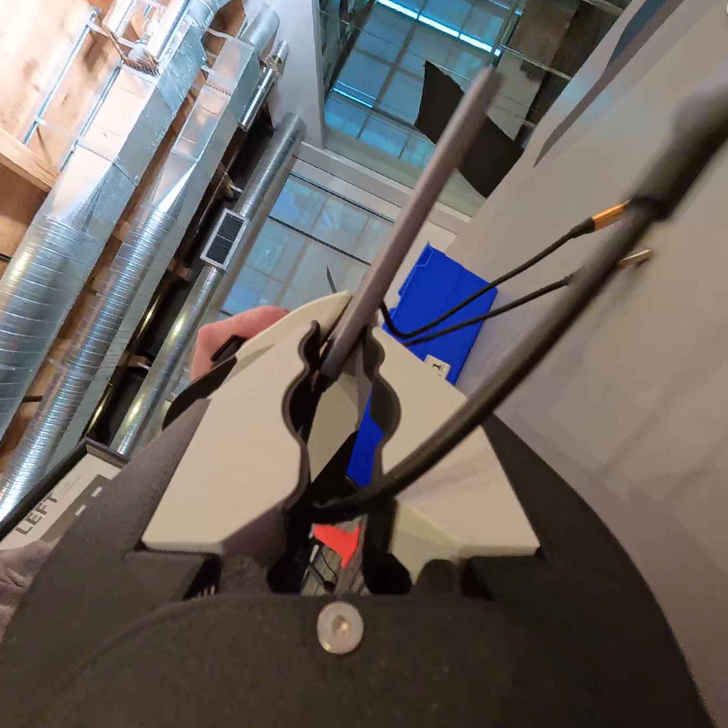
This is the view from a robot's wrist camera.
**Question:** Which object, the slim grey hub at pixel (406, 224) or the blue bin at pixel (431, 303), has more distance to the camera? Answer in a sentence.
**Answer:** The blue bin sits farther back.

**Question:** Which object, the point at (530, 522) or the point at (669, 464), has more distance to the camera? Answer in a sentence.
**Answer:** The point at (669, 464) sits farther back.

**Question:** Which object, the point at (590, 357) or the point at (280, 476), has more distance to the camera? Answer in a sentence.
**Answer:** The point at (590, 357) sits farther back.

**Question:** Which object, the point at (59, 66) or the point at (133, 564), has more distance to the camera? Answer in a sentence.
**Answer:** The point at (59, 66) sits farther back.

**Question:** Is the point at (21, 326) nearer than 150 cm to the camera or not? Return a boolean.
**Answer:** False

